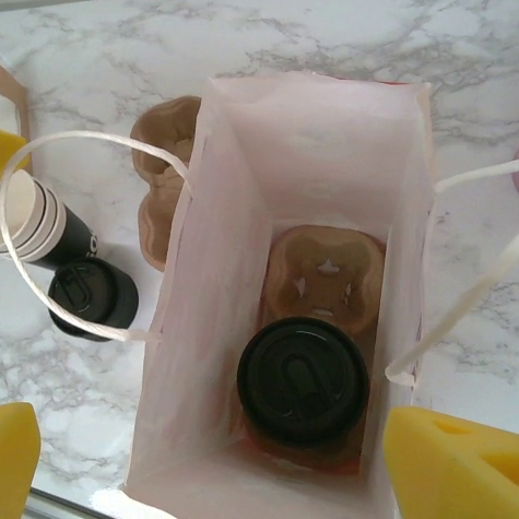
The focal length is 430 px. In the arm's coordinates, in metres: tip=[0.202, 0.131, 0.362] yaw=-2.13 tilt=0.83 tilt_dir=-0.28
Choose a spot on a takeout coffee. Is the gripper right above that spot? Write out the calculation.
Takeout coffee: at (302, 379)
Where the gripper would land: (302, 425)
Offset right in the image ≈ 0.001 m
Offset up in the image ≈ 0.028 m
Image right, in the arm's axes = (cos(yaw), sin(yaw)) = (cos(-2.13), sin(-2.13)) = (-0.531, -0.848)
Image up, in the arm's axes = (-sin(yaw), cos(yaw)) = (0.848, -0.531)
Move = offset right * image right + offset up * image up = 0.001 * (-0.531, -0.848) + 0.028 * (0.848, -0.531) = (0.023, -0.016) m
Goal = tip + move = (0.202, 0.131) + (0.023, -0.016) = (0.225, 0.115) m
Length of the move = sqrt(0.023^2 + (-0.016)^2) = 0.028 m
Lined up (within 0.02 m)? 0.028 >= 0.02, so no
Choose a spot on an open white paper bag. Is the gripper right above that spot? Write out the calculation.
Open white paper bag: at (220, 323)
Where the gripper would land: (302, 425)
Offset right in the image ≈ -0.052 m
Offset up in the image ≈ 0.066 m
Image right, in the arm's axes = (cos(yaw), sin(yaw)) = (cos(-2.13), sin(-2.13)) = (-0.531, -0.848)
Image up, in the arm's axes = (-sin(yaw), cos(yaw)) = (0.848, -0.531)
Move = offset right * image right + offset up * image up = -0.052 * (-0.531, -0.848) + 0.066 * (0.848, -0.531) = (0.084, 0.009) m
Goal = tip + move = (0.202, 0.131) + (0.084, 0.009) = (0.286, 0.140) m
Length of the move = sqrt(0.084^2 + 0.009^2) = 0.084 m
Lined up (within 0.02 m)? 0.084 >= 0.02, so no
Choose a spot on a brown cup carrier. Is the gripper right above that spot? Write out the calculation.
Brown cup carrier: at (328, 262)
Where the gripper would land: (302, 425)
Offset right in the image ≈ 0.023 m
Offset up in the image ≈ 0.155 m
Image right, in the arm's axes = (cos(yaw), sin(yaw)) = (cos(-2.13), sin(-2.13)) = (-0.531, -0.848)
Image up, in the arm's axes = (-sin(yaw), cos(yaw)) = (0.848, -0.531)
Move = offset right * image right + offset up * image up = 0.023 * (-0.531, -0.848) + 0.155 * (0.848, -0.531) = (0.119, -0.102) m
Goal = tip + move = (0.202, 0.131) + (0.119, -0.102) = (0.321, 0.029) m
Length of the move = sqrt(0.119^2 + (-0.102)^2) = 0.157 m
Lined up (within 0.02 m)? 0.157 >= 0.02, so no
